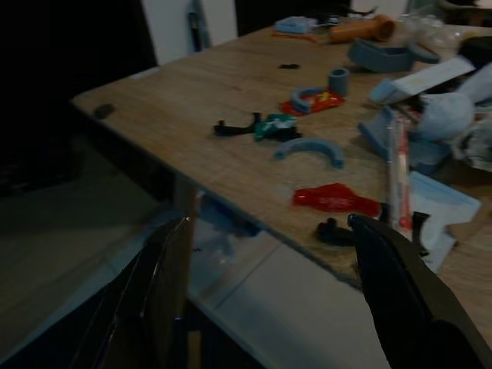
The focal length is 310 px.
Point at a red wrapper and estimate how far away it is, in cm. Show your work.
Position in the image: (336, 198)
Edge pixels: (293, 193), (379, 202)
Apparent span = √((379 - 293)² + (202 - 193)²) = 86 px
Physical span ≈ 6.6 cm
Depth = focal length · physical span / apparent span = 310 · 6.6 / 86 = 23.8 cm
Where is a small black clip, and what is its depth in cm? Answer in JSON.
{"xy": [336, 233], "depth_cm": 21.3}
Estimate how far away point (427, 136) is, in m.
0.299
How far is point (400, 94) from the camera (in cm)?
35.5
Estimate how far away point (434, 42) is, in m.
0.539
